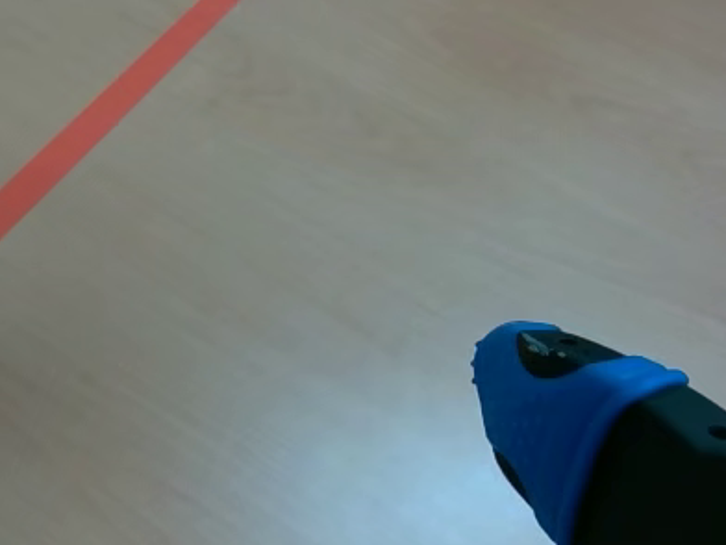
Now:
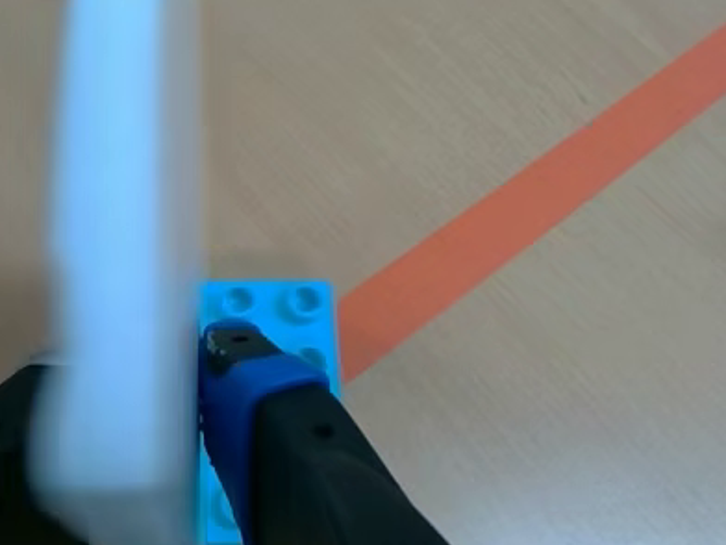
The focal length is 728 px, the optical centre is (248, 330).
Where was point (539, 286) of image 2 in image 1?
[117, 153]
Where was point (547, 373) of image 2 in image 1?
[128, 193]
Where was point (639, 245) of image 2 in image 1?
[169, 120]
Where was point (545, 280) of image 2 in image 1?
[119, 149]
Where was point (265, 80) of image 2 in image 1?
out of view
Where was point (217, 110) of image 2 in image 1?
out of view
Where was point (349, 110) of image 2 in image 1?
out of view
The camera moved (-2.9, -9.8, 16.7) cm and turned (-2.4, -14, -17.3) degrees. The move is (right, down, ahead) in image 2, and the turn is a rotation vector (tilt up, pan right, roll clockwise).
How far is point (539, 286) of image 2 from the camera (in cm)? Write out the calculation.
Same point in image 1: (117, 153)
Lens distortion: small
Without the rotation = (117, 153) rotated by (2.4, 14, 17.3) degrees = (357, 117)
Shift in x = 357 − 539 = -182 px
Pixels from centre = 357 − 248 = 109 px
Depth = (focal length × move right − pixels from centre × move ahead) / shift = (728 × (-2.9) − 109 × 16.7) / (-182) = (-2111.2 − 1820.3) / (-182) = -3931.5 / (-182) = 21.6 cm
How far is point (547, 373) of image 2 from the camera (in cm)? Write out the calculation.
Same point in image 1: (128, 193)
Lens distortion: small
Without the rotation = (128, 193) rotated by (2.4, 14, 17.3) degrees = (355, 159)
Shift in y = 159 − 373 = -214 px
Pixels from centre = 159 − 330 = -171 px
Depth = (focal length × move down − pixels from centre × move ahead) / shift = (728 × (-9.8) − (-171) × 16.7) / (-214) = (-7134.4 − (-2855.7)) / (-214) = -4278.7 / (-214) = 20.0 cm
